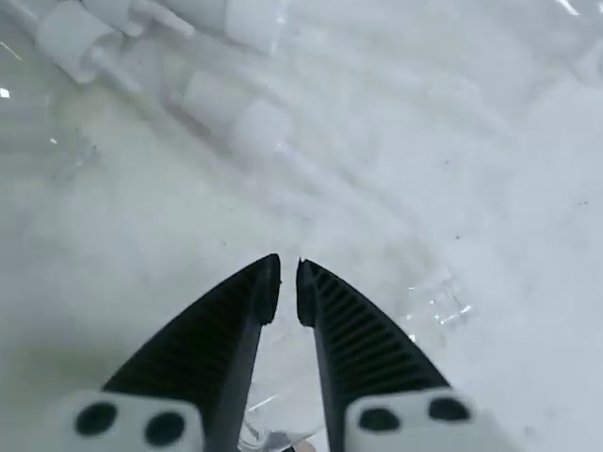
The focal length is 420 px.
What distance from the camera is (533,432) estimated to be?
0.235 meters

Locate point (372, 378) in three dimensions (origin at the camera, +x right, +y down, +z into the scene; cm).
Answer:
(1.3, 3.2, 9.0)

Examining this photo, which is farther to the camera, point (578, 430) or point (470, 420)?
point (578, 430)

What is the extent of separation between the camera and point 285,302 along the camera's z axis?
206 millimetres

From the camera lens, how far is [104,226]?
0.196 meters

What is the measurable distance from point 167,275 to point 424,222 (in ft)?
0.410

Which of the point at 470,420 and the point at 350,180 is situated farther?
the point at 350,180

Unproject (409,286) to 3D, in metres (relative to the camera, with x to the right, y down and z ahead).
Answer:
(0.050, 0.030, 0.210)

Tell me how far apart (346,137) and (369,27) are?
0.046 m

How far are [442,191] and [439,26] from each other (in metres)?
0.070

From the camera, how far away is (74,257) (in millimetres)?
199

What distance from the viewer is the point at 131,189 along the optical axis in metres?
0.192

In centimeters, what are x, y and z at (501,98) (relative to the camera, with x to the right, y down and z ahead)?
(8.5, -5.7, 18.8)

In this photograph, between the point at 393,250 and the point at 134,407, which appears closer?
the point at 134,407

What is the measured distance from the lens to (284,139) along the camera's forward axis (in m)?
0.188

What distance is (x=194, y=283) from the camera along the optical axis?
0.204 meters

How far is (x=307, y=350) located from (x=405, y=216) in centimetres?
8.2

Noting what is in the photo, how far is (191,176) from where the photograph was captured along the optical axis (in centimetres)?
19.1

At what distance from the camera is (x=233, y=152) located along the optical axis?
188 millimetres

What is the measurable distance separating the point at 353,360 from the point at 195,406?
35 millimetres

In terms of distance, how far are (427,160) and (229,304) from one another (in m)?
0.121
